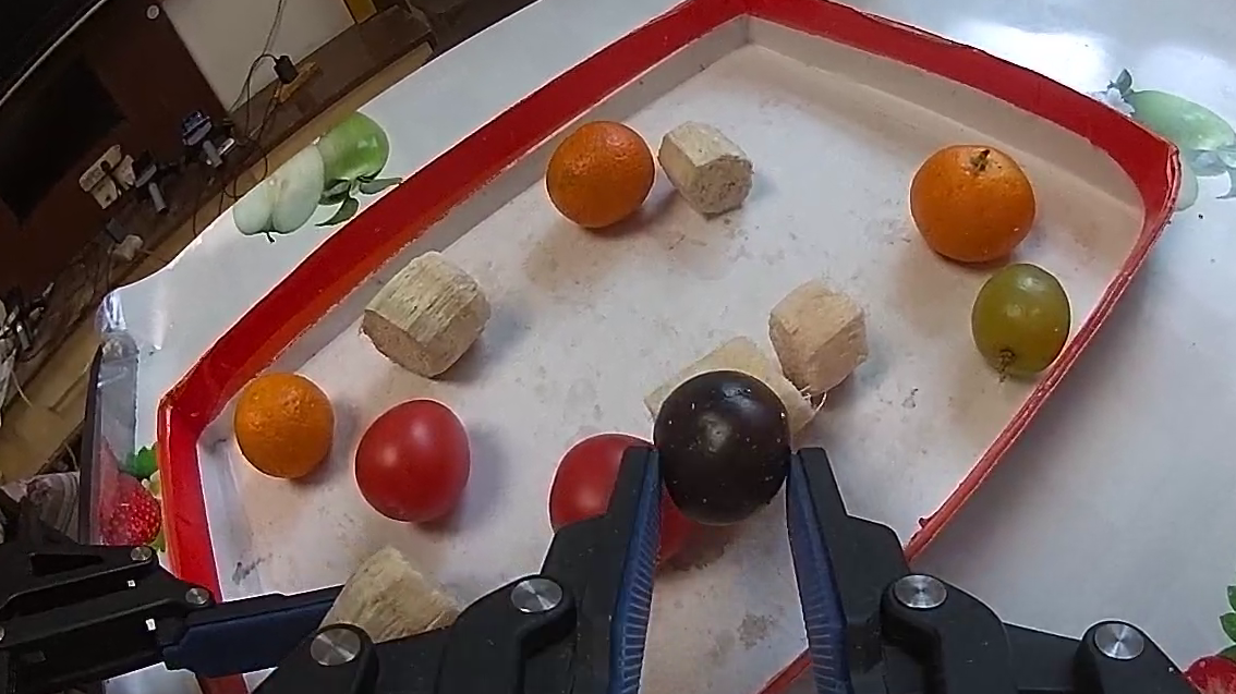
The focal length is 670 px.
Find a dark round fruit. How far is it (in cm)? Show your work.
Position in the image: (718, 426)
Endpoints: (707, 372), (741, 519)
Size in the image = √((741 - 707)² + (519 - 372)²) = 151 px
Actual size ≈ 2.7 cm
Depth = focal length · actual size / size in the image = 670 · 2.7 / 151 = 12.0 cm
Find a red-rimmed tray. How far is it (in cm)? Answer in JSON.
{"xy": [834, 96], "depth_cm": 25.1}
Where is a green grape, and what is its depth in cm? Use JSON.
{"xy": [1021, 313], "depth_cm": 14.9}
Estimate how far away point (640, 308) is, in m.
0.20
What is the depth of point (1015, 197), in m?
0.17
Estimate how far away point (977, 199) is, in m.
0.17
